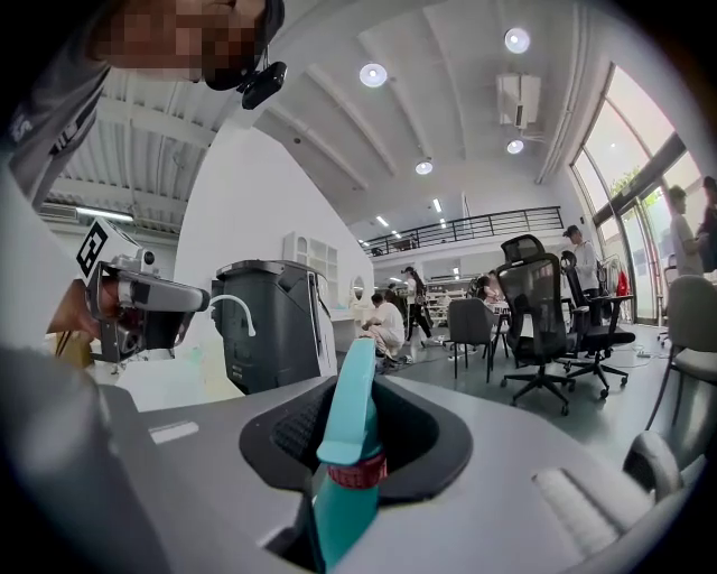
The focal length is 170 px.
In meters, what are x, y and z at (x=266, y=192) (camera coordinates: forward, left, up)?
(2.103, 1.337, 1.415)

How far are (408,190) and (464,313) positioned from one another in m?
6.39

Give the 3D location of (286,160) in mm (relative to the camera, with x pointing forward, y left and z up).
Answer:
(2463, 1273, 2284)

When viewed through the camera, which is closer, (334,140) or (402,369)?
(402,369)

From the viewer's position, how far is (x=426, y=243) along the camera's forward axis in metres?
6.15

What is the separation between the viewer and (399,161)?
5.46 m

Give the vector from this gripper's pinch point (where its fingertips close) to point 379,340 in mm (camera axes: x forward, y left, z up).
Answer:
(2192, -304, -657)

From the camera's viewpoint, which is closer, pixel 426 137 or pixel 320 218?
pixel 320 218

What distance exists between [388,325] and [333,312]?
806mm

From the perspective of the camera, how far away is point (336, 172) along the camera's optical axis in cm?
571.5

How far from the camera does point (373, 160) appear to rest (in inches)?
213.20

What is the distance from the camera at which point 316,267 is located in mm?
2702

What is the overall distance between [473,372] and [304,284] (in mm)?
1971

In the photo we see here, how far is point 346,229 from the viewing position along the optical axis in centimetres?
395.1

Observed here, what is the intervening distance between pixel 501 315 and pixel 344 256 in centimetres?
307.6

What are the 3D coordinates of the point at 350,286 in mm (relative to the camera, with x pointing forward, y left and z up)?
(3765, 174, 63)

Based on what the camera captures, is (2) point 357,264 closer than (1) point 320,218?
No

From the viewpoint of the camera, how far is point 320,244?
2825 mm

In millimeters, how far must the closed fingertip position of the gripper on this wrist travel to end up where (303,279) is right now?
976

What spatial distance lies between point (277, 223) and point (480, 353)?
3.63 meters

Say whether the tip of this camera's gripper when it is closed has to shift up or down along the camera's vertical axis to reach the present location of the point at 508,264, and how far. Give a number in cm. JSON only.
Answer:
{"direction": "up", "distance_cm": 23.9}

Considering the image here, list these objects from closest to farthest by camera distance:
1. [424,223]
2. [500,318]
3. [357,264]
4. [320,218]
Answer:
[500,318] → [320,218] → [357,264] → [424,223]

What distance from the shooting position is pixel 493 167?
14.289ft

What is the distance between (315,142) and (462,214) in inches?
271.12

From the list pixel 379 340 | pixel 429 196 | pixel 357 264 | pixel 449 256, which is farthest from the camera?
pixel 429 196

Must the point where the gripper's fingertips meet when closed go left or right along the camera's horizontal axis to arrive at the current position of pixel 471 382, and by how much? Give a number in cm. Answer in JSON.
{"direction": "right", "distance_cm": 112.3}

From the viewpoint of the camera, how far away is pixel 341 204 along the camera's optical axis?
7.58 m
